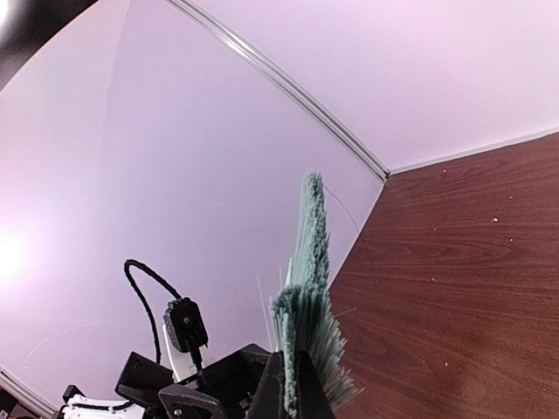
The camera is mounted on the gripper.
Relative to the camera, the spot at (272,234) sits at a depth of 688 millimeters.
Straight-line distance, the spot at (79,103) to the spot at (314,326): 700 millimeters.
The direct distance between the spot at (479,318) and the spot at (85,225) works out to 717 millimeters.
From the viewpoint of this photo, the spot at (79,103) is 532 millimeters away.
